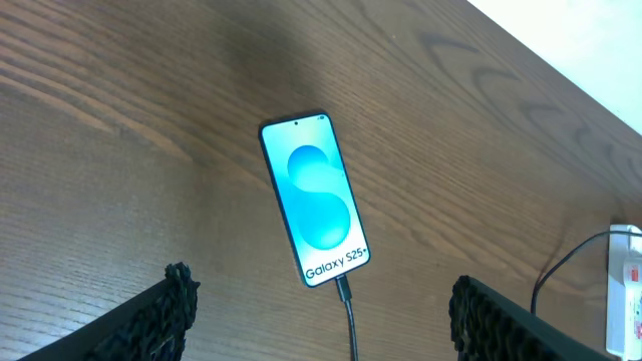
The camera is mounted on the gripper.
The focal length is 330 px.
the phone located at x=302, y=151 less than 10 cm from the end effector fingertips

no

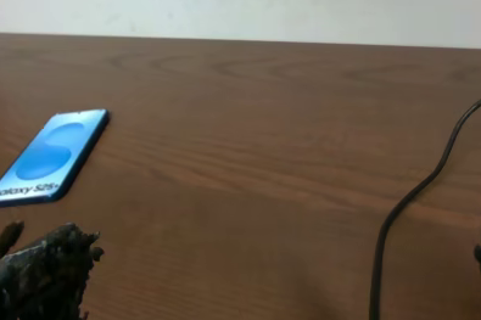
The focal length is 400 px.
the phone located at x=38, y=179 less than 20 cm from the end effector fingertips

no

